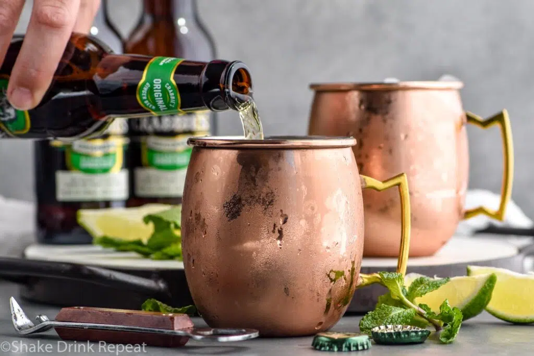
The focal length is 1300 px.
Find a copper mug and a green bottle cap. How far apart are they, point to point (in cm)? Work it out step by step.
Copper mug: at (277, 231), depth ≈ 64.3 cm
Green bottle cap: at (399, 334), depth ≈ 66.0 cm
Offset in the image plane ≈ 8.1 cm
Depth offset = 66.0 − 64.3 = 1.7 cm
Straight-line distance = √(offset in the image plane² + depth offset²) = √(8.1² + 1.7²) = 8.3 cm
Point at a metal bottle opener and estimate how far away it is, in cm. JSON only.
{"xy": [125, 329], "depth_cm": 64.3}
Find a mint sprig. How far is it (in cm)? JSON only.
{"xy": [409, 310], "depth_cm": 67.9}
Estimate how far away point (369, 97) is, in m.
0.804
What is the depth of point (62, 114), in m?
0.837
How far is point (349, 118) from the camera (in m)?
0.808
